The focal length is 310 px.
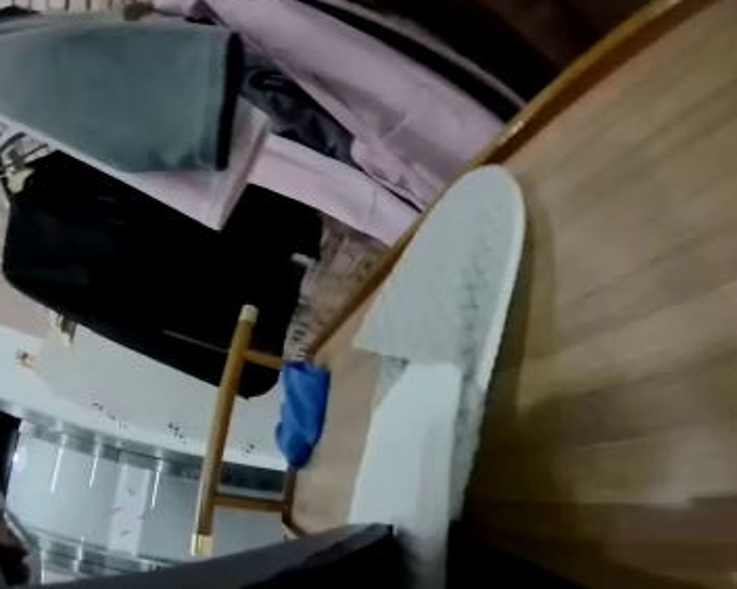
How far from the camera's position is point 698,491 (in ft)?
0.148

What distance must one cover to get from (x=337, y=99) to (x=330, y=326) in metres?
0.279

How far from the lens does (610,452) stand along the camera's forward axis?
0.074 metres

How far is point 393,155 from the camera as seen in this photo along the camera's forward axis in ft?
1.159

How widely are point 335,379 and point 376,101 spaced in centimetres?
30.7

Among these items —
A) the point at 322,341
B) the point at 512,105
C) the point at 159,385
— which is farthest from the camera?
the point at 159,385

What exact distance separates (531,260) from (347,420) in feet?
0.804

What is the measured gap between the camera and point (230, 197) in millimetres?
317

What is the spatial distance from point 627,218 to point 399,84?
24.1 cm

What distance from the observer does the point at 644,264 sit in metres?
0.090

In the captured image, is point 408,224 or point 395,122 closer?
point 395,122

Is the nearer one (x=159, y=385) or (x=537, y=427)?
(x=537, y=427)

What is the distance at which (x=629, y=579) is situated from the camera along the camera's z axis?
0.048 meters

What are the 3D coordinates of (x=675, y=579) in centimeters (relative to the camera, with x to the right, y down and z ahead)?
(8.1, 7.2, 3.7)

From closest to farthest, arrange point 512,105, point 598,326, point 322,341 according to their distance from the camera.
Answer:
1. point 598,326
2. point 512,105
3. point 322,341

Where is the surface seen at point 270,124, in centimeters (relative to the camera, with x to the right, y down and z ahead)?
(-9.2, -15.9, 28.8)

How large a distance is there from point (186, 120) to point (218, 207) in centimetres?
10.1

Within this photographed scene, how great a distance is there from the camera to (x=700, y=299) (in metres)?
0.067

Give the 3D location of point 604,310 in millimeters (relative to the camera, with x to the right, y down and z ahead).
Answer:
(87, 2, 99)

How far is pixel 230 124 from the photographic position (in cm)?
24.7

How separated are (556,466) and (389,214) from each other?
404 mm

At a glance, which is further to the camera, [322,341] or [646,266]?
[322,341]

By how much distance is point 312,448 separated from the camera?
0.387 m
